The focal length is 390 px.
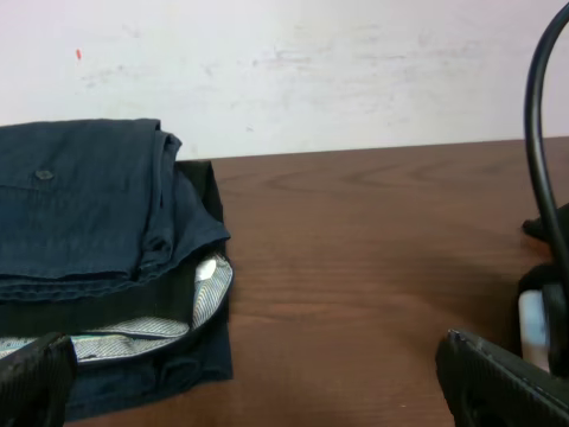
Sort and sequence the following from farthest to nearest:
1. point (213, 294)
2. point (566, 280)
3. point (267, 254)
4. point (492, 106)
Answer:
point (492, 106), point (267, 254), point (213, 294), point (566, 280)

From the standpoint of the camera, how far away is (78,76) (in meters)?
0.51

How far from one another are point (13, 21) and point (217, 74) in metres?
0.27

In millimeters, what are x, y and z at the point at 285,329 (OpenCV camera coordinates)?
(0, 93, 310)

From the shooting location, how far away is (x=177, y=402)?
25.4cm

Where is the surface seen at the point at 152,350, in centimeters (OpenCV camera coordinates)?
(-8.3, 8.6, 23.5)

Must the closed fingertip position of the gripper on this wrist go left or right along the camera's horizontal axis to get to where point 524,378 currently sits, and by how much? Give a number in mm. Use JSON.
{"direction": "right", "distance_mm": 52}

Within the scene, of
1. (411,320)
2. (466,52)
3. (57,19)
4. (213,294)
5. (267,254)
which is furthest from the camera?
(466,52)

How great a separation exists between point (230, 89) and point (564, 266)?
458 mm

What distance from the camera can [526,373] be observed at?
0.08 metres

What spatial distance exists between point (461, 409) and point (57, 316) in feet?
0.81

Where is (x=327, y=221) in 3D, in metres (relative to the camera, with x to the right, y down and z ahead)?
(0.048, 0.009, 0.445)

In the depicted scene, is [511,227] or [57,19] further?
[57,19]

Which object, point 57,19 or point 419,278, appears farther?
point 57,19

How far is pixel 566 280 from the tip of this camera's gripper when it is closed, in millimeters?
173

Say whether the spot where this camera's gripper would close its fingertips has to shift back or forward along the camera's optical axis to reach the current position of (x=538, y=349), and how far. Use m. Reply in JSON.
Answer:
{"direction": "forward", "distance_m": 0.092}

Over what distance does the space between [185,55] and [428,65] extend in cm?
34.5

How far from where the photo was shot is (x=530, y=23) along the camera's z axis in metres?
0.55

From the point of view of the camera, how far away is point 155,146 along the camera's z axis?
35.2 centimetres

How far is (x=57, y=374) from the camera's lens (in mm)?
83

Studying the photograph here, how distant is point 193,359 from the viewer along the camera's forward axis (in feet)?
0.85

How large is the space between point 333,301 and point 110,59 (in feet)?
1.42

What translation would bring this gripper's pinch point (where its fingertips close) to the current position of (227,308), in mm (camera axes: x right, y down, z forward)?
(-41, 47, 228)

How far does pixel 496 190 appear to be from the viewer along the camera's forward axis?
19.88 inches

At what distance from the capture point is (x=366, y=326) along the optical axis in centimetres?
31.3

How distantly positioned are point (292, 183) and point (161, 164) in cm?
22.4
